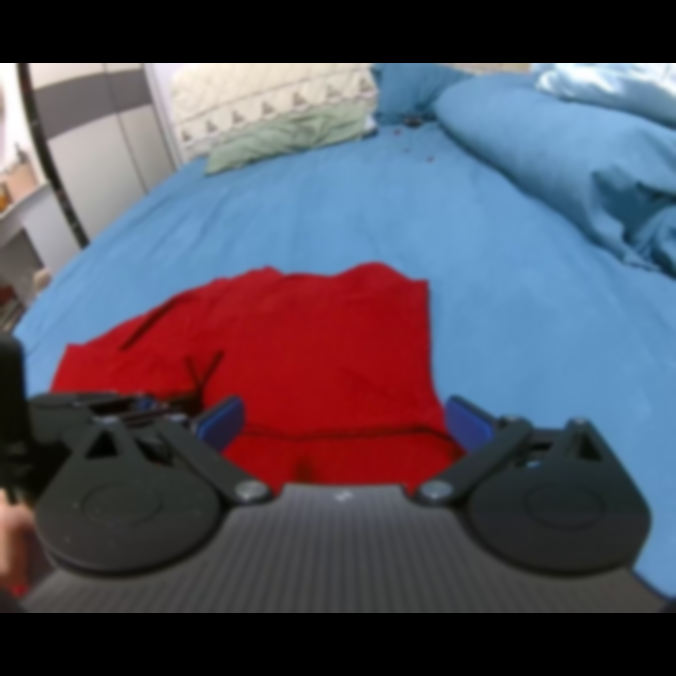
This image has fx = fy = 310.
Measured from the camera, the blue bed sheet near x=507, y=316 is 9.7 inches away.
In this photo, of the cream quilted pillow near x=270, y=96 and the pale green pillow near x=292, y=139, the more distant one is the cream quilted pillow.
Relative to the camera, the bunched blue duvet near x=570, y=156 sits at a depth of 10.7 inches.
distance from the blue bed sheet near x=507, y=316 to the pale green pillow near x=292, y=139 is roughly 40.3 inches
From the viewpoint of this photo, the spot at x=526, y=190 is 15.9 inches away.
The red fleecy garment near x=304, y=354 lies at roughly 10.2 inches from the camera.
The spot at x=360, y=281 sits 12.1 inches from the camera.
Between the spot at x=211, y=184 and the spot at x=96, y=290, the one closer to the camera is the spot at x=96, y=290.
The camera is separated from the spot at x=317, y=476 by 7.2 inches.
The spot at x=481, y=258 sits 12.3 inches from the camera.
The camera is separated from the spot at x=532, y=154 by 13.9 inches.
